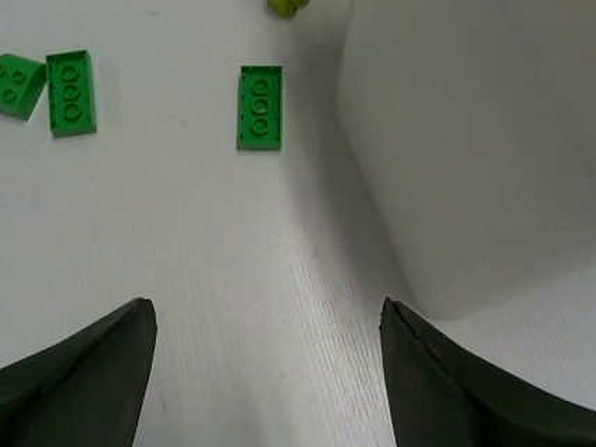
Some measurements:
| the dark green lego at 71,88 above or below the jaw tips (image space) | above |
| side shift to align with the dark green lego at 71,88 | 0.161 metres left |
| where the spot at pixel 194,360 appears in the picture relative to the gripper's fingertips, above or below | below |
